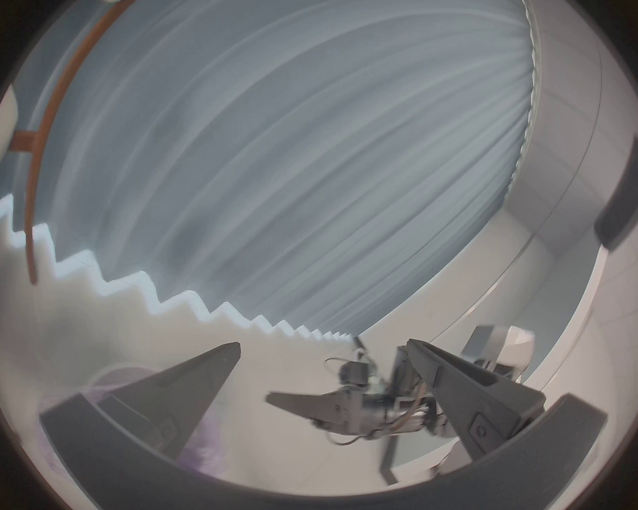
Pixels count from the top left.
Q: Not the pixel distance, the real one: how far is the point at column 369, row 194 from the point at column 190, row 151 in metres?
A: roughly 0.557m
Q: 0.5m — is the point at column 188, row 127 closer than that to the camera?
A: yes
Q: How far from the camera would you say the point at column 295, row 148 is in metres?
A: roughly 0.393m
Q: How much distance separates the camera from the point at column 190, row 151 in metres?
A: roughly 0.280m
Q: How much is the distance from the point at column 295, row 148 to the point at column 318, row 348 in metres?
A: roughly 1.321m
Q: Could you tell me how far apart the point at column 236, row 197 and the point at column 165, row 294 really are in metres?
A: roughly 0.406m
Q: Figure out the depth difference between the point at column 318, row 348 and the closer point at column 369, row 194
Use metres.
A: roughly 0.656m
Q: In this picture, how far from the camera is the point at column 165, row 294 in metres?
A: roughly 0.464m
